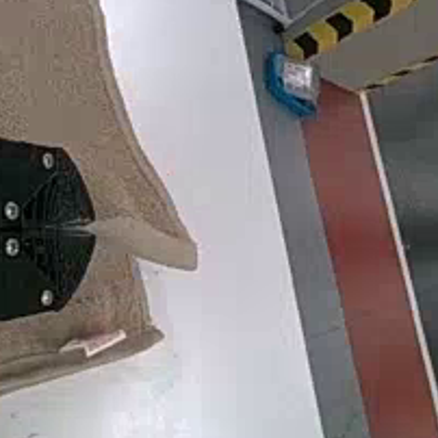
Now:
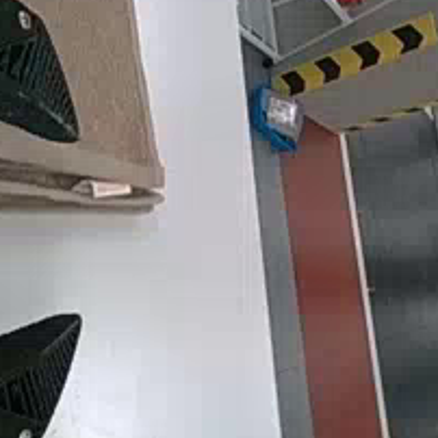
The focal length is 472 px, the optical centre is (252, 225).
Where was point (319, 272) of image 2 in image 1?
[352, 234]
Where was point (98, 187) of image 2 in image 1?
moved
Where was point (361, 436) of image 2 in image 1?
[409, 393]
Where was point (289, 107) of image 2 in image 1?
[304, 70]
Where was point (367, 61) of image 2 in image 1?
[379, 12]
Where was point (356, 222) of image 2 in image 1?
[385, 181]
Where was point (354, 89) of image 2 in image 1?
[369, 44]
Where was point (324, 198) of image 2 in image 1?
[349, 160]
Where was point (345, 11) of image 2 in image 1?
out of view
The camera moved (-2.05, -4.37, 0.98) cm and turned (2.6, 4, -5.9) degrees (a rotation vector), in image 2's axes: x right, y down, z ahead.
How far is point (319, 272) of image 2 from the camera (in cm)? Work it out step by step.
Match in image 1: (352, 234)
Lens distortion: small
Without the rotation = (352, 234) rotated by (-2.6, -4, 5.9) degrees = (316, 264)
Parallax in y = 264 - 272 = -8 px, too small to triangulate
Depth by eye: about 260.0 cm
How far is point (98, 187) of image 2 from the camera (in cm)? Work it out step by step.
Match in image 1: it moved, so can't triangulate
Depth by eye: about 28.1 cm
